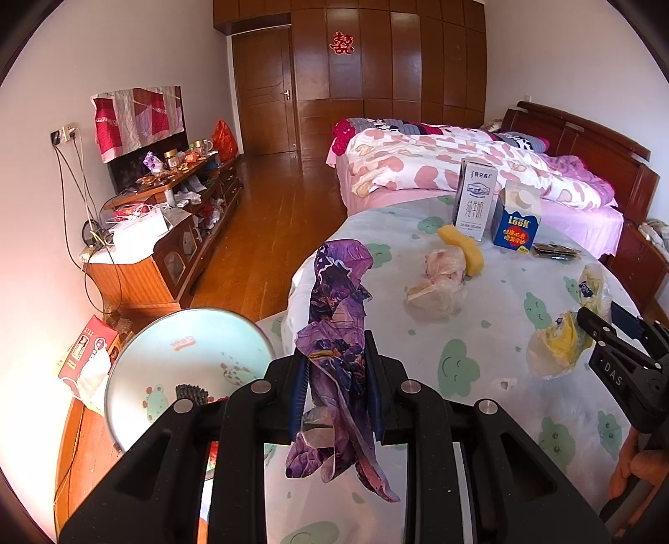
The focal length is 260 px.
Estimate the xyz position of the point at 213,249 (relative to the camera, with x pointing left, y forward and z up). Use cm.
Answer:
(75.9, 147.8, 16.3)

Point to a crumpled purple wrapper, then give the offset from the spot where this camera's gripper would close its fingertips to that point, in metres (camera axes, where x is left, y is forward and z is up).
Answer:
(339,293), offset (-0.002, -0.008, 0.026)

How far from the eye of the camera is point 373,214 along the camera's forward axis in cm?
43.1

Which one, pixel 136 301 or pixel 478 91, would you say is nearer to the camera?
pixel 136 301

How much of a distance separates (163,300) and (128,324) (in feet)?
1.01

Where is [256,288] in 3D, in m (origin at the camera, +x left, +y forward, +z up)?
(0.379, 1.216, -0.066)

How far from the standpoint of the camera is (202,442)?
0.06 metres

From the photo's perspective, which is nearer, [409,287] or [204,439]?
[204,439]

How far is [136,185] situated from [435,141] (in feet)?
5.57

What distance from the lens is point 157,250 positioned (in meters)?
0.87

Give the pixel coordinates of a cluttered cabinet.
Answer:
(167, 234)

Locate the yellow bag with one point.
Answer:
(552, 347)

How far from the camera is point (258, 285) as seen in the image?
48.58 inches

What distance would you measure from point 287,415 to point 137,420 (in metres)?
0.31

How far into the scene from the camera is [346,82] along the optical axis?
2532 mm

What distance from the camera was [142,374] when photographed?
0.26 m

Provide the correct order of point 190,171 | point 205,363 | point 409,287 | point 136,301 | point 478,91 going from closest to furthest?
point 409,287, point 205,363, point 136,301, point 190,171, point 478,91

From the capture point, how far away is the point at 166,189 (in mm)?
975

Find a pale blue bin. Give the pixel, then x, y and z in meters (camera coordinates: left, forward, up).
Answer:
(176, 335), at (0.216, 0.297, -0.081)

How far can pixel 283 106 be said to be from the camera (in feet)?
10.17

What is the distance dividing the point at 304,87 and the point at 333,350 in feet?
11.27
